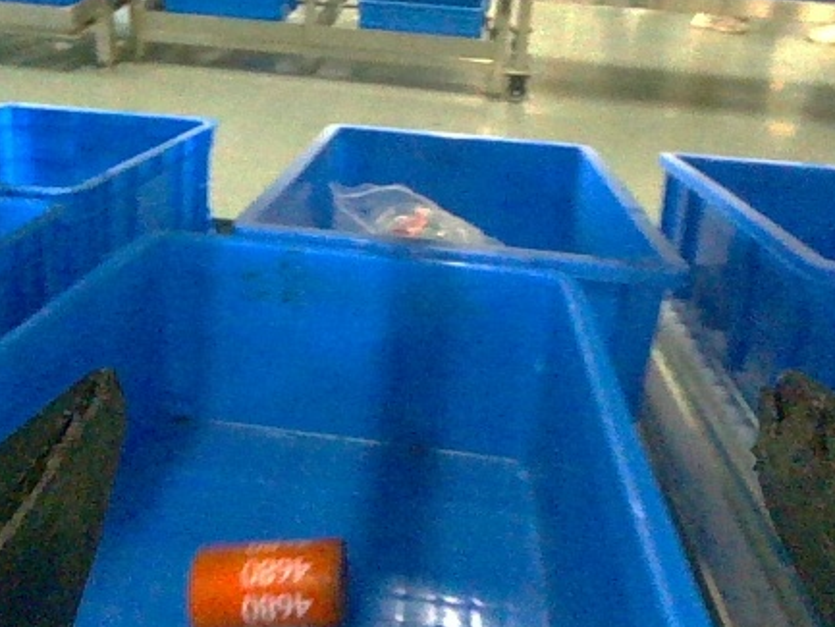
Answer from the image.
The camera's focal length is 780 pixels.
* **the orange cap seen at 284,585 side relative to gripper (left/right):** left
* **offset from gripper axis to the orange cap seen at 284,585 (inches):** left: 2.1 and down: 12.2
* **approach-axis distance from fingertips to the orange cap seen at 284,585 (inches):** 7.3
